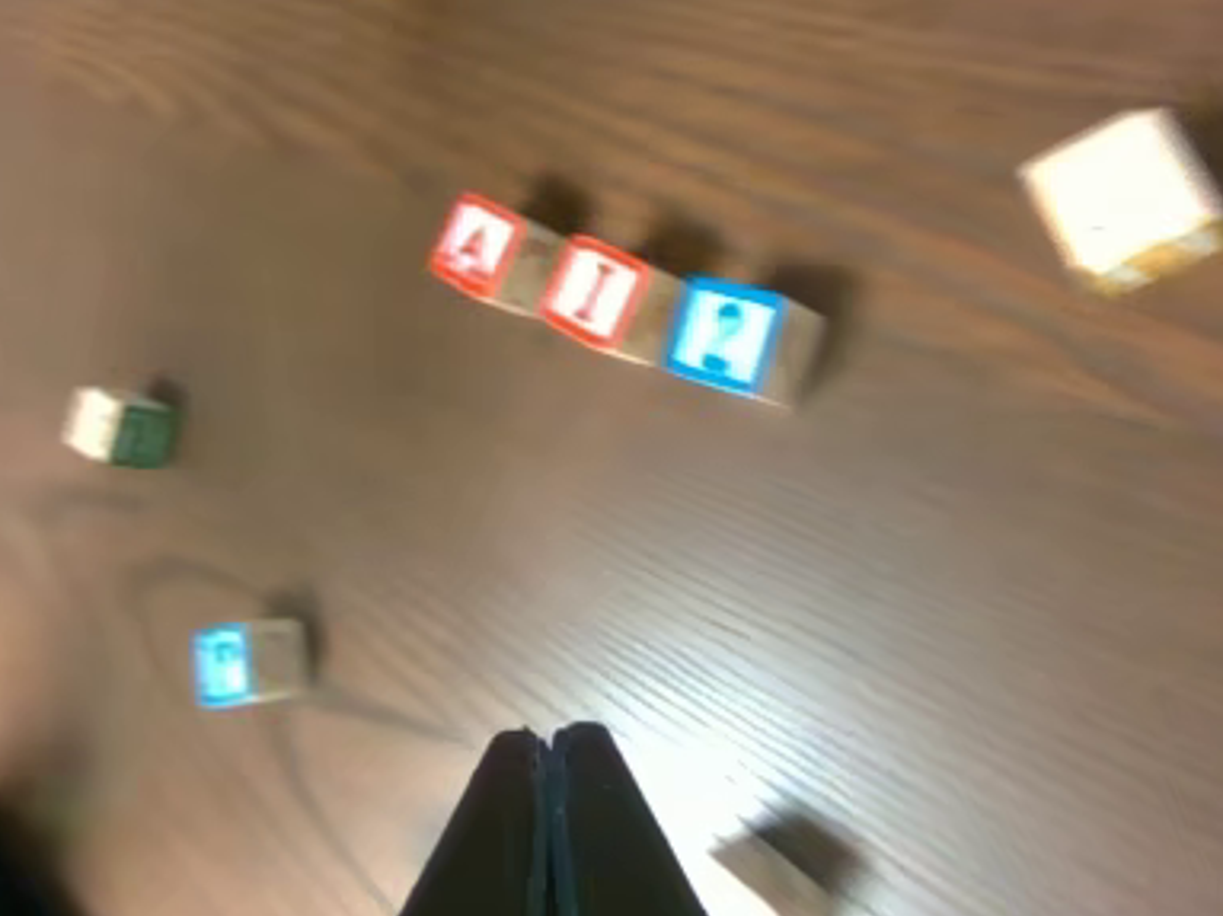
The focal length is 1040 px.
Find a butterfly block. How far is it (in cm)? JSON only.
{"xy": [748, 333], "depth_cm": 29.0}
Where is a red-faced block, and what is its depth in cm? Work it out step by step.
Pixel: (499, 253)
Edges: (476, 294), (516, 214)
Size in the image = sqrt((516 - 476)^2 + (294 - 214)^2) = 89 px
Real size: about 3.0 cm
Depth = focal length * real size / size in the image = 1040 * 3.0 / 89 = 35.1 cm
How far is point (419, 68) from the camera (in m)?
0.421
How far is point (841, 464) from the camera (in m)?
0.302
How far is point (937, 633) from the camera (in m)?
0.282
